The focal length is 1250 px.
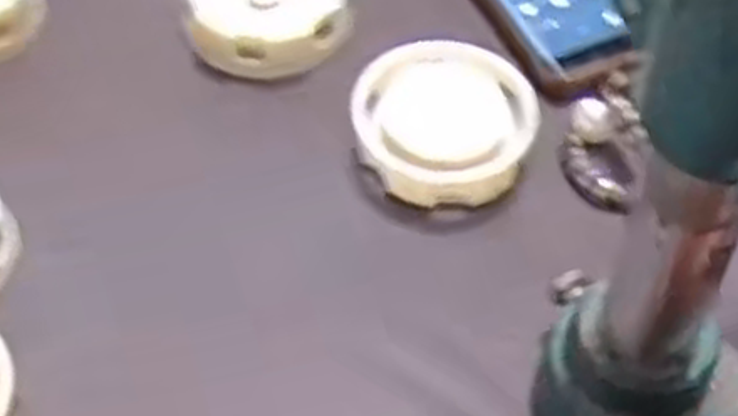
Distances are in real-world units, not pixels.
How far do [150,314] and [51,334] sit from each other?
1.28 inches

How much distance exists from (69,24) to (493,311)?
21.0cm

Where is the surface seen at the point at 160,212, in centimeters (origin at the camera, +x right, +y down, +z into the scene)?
(-7.5, 0.2, 45.0)

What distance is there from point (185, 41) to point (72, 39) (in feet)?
0.149

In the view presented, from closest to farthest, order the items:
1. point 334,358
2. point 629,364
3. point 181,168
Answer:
point 629,364, point 334,358, point 181,168

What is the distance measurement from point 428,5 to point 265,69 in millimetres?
75

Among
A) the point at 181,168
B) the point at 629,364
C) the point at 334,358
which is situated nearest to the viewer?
the point at 629,364

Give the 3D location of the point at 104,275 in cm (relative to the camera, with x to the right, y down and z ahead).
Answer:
(-9.1, 2.3, 43.2)

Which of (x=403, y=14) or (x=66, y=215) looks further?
(x=403, y=14)

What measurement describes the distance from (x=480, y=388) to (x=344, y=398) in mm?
45

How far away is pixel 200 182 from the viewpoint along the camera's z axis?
45.8cm

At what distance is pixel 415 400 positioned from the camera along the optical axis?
405 mm

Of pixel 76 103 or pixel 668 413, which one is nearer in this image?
pixel 668 413

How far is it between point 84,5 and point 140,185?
0.096 meters

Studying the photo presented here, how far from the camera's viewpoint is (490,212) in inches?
17.58

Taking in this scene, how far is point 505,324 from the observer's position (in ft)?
1.380

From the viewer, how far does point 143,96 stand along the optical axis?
480 millimetres

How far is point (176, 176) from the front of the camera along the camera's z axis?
0.459 metres

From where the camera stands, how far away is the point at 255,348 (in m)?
0.417

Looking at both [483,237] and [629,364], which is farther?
[483,237]

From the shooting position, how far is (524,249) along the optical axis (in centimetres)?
43.7

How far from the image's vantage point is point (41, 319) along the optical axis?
42.0cm

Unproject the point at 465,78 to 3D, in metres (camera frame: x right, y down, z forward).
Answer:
(0.036, -0.048, 0.460)
